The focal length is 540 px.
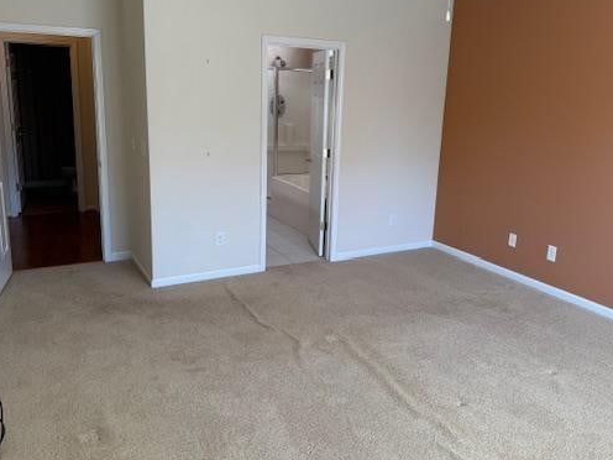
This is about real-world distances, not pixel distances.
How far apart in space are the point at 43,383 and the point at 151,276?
1458mm

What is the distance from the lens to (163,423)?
267 cm

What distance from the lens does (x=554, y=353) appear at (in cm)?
346

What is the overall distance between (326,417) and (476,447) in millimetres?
718

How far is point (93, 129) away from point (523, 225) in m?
4.76

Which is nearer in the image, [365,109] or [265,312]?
[265,312]

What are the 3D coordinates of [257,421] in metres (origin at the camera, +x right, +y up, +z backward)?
(-0.24, -0.93, -2.71)

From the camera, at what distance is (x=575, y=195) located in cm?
412

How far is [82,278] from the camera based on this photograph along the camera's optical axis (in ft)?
14.8

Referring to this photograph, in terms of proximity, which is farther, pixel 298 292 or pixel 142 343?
pixel 298 292

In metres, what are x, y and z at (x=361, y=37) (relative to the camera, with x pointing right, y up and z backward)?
(0.48, 1.68, -4.66)

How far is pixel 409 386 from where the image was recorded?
3038mm

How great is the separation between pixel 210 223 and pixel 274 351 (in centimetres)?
147

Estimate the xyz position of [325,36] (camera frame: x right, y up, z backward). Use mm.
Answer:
(161, 1629, -4498)

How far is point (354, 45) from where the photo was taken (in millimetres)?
4645

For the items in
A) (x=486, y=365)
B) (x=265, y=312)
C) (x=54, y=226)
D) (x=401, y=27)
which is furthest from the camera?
(x=54, y=226)

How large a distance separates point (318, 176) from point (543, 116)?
203 cm

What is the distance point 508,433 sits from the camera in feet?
8.72

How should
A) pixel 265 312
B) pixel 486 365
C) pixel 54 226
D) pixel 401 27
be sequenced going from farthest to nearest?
pixel 54 226 > pixel 401 27 > pixel 265 312 > pixel 486 365

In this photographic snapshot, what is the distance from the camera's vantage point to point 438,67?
201 inches

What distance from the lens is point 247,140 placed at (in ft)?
14.5

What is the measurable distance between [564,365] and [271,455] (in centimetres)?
193

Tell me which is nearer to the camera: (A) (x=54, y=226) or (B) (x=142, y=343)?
(B) (x=142, y=343)
